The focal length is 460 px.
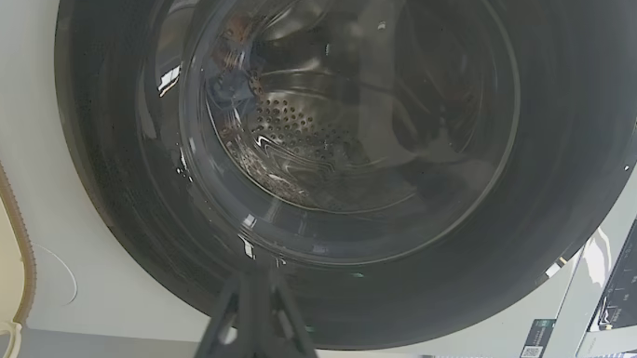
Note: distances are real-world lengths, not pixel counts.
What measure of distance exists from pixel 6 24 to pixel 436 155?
396 mm

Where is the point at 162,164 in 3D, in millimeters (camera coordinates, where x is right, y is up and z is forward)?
(-140, 13, 399)

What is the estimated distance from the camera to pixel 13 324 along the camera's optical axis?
40.6 centimetres

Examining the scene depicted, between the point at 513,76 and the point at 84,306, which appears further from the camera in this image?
the point at 84,306

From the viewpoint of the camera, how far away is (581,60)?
0.33 m

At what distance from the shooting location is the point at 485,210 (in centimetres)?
41.8

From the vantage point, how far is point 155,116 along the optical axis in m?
0.38

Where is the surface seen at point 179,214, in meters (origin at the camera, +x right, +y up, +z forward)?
(-0.132, -0.034, 0.419)

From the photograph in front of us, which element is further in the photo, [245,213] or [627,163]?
[245,213]

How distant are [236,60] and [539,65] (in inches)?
9.48

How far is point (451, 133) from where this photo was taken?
412 millimetres

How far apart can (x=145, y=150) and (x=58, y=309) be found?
0.30 meters

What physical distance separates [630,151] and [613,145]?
1.3cm

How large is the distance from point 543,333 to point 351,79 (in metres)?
0.34

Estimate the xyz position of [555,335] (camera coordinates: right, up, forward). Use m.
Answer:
(0.253, -0.169, 0.509)

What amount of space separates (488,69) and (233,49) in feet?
0.69

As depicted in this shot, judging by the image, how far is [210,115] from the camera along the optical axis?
422 millimetres

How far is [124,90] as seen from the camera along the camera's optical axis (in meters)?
0.36

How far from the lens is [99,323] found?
1.793ft

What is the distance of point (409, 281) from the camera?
0.45 metres

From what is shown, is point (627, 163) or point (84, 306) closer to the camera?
point (627, 163)
